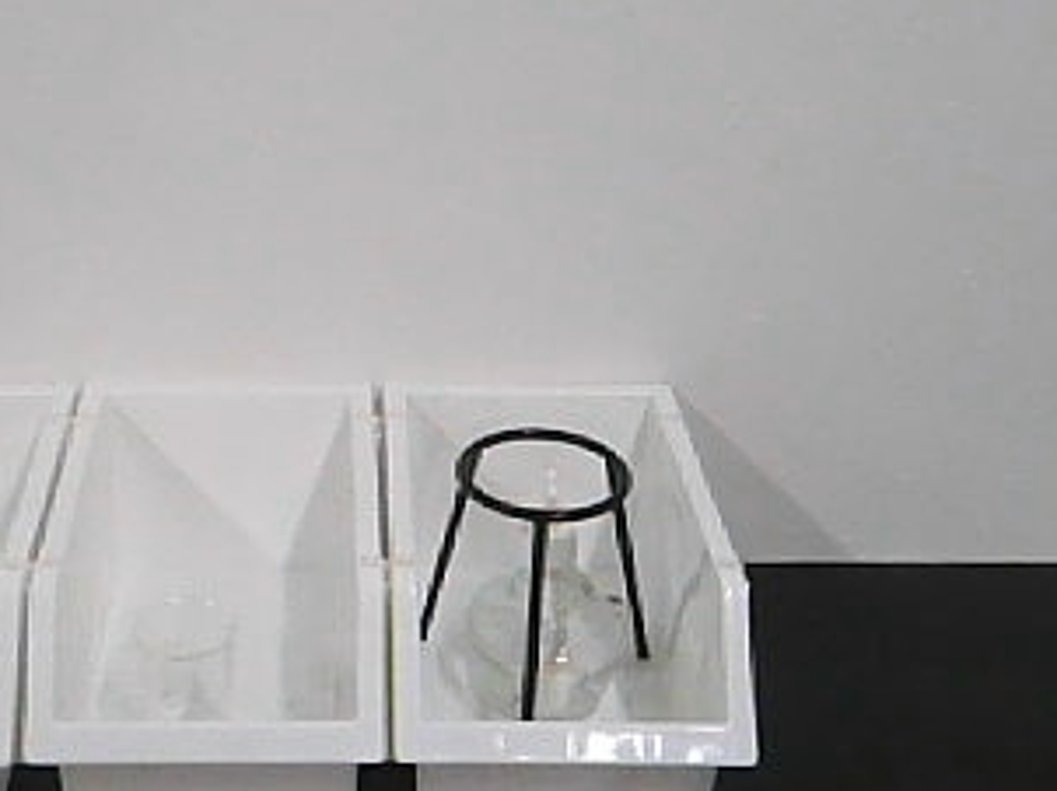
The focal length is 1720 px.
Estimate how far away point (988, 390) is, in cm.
92.4
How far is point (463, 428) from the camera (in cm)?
91.0
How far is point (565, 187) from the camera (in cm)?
87.3
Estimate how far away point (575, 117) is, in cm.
85.5
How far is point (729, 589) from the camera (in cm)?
75.7
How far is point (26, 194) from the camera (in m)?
0.871
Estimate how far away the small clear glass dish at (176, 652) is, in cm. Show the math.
Edges: (127, 652), (225, 652)
Real size ≈ 4.9 cm
Apparent size = 225 - 127 = 98 px
Depth = focal length * real size / apparent size = 1720 * 4.9 / 98 = 86.0 cm
